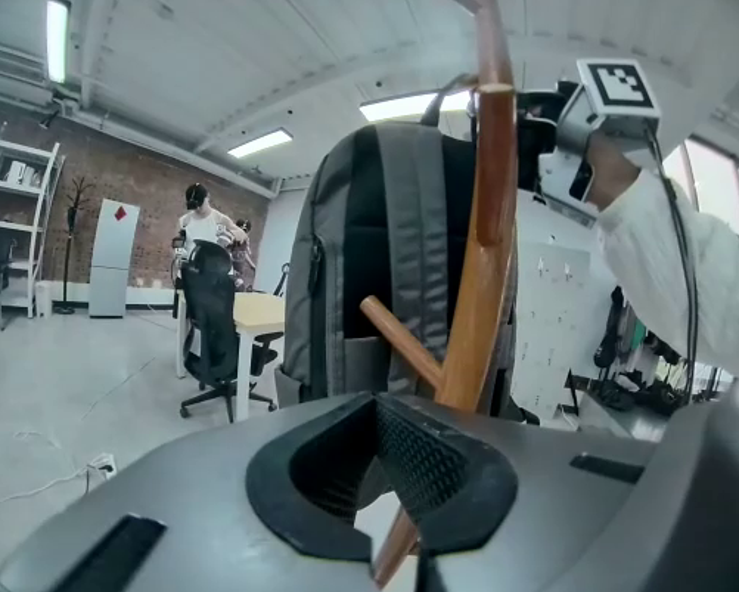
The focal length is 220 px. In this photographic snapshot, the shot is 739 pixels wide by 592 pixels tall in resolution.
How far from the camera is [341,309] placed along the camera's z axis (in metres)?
0.175

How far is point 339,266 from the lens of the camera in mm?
172

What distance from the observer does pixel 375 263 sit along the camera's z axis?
176mm

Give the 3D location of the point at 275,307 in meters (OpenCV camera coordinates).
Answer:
(-0.716, 0.093, 1.606)

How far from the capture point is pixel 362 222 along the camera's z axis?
0.565 feet

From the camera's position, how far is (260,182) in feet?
13.042

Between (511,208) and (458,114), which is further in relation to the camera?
(458,114)

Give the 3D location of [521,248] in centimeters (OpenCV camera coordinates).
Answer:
(159.2, -48.3, 203.3)

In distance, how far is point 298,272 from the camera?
0.614 ft

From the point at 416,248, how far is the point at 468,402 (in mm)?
121

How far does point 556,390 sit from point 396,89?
334.3cm

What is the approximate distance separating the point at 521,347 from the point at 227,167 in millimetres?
5168

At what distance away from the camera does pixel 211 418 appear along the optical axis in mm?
1168

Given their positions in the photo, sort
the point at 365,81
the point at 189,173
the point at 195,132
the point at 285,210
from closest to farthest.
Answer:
the point at 365,81 < the point at 195,132 < the point at 189,173 < the point at 285,210

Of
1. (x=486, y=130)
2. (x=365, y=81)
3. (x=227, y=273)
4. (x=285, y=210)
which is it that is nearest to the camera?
(x=486, y=130)

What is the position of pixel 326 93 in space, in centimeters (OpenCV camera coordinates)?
(-42.6, -202.5, 171.7)

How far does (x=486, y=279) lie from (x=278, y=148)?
390.5 centimetres

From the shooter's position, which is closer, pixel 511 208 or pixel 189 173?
pixel 511 208

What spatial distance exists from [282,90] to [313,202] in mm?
2609

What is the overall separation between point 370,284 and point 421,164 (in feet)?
0.370

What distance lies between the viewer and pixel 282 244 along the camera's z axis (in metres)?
4.269

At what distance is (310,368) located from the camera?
0.185 metres

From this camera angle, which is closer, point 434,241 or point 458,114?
point 434,241
